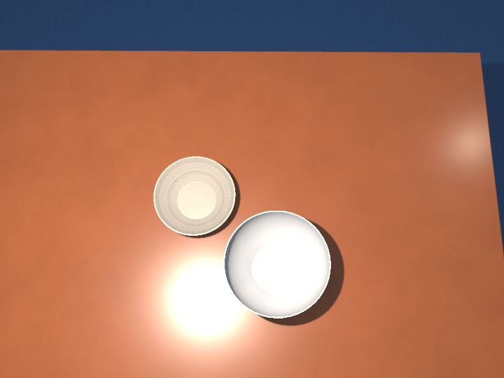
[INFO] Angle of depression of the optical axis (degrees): 74 degrees
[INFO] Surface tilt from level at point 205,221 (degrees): 39 degrees
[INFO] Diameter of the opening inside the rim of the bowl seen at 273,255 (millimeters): 129 millimeters
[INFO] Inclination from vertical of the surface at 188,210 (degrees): 90 degrees
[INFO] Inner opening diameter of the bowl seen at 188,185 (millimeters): 108 millimeters
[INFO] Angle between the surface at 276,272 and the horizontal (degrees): 0 degrees
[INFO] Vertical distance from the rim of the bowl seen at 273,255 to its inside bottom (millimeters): 61 millimeters
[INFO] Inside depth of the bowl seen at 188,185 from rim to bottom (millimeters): 25 millimeters
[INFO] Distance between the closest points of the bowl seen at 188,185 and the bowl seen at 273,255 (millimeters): 31 millimeters
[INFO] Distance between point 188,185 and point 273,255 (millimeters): 155 millimeters
